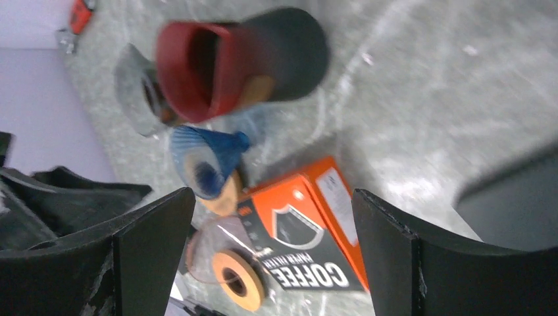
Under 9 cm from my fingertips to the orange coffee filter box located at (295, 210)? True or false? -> false
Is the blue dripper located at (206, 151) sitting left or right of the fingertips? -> left
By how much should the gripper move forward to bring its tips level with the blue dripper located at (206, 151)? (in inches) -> 5.2 in
